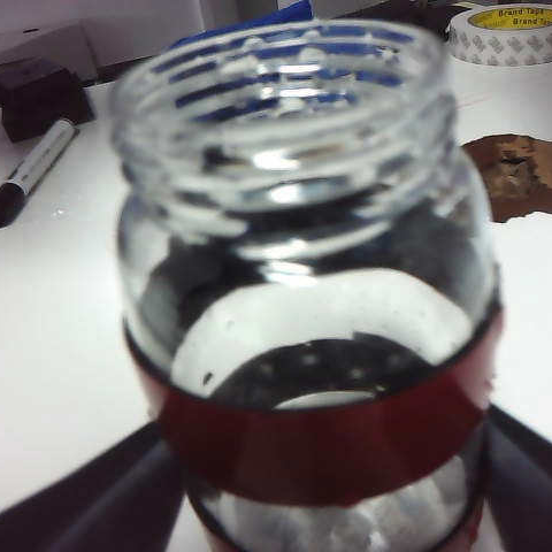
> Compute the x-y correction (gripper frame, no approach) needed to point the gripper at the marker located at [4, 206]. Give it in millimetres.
Left by 182 mm, then down by 44 mm
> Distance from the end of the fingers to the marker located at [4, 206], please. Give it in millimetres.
Approximately 287 mm
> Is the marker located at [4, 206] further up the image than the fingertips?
Yes
